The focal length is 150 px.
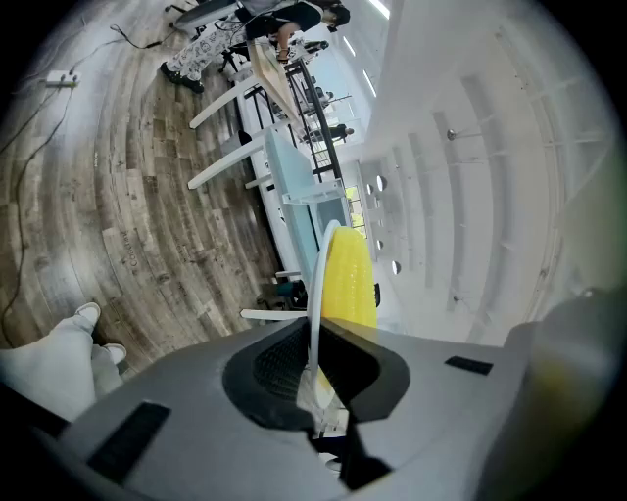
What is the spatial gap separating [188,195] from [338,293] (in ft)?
4.042

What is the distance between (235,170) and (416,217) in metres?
5.842

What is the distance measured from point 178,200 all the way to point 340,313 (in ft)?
3.901

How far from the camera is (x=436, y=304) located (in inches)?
161.04

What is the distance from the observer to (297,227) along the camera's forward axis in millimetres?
730

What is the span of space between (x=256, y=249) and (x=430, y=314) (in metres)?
6.075

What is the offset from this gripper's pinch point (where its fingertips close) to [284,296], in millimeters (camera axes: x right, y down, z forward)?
(-347, 541, 1636)

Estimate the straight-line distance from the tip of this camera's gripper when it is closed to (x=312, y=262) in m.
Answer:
0.737

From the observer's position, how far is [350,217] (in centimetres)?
90.5

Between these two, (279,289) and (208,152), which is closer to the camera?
(208,152)

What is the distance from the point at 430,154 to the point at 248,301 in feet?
17.418

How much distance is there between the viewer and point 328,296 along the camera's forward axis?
10.4 centimetres

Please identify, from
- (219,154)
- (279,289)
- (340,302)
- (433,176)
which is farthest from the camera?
(433,176)

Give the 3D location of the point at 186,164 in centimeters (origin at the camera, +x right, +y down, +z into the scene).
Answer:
(-93.0, -62.1, 81.3)

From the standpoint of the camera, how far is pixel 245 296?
1250mm

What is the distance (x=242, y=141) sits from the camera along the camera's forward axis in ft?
3.859

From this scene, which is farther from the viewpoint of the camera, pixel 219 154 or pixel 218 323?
pixel 219 154

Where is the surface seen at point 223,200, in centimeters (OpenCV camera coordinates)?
(-78.3, -43.0, 116.7)

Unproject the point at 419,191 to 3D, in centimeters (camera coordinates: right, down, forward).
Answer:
(362.8, -194.0, 419.1)

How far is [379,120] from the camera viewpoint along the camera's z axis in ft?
10.073

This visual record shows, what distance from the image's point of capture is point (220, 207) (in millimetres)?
1129

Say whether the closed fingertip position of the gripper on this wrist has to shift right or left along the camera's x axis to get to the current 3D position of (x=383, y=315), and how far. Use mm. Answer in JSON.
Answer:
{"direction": "right", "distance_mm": 2868}

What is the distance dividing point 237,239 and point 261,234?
38.6 cm

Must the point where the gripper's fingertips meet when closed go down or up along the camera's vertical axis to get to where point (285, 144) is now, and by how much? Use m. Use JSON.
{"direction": "up", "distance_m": 0.641}

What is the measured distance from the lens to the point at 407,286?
17.952 feet

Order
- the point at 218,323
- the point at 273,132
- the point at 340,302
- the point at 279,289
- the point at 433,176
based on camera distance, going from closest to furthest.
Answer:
the point at 340,302 → the point at 273,132 → the point at 218,323 → the point at 279,289 → the point at 433,176
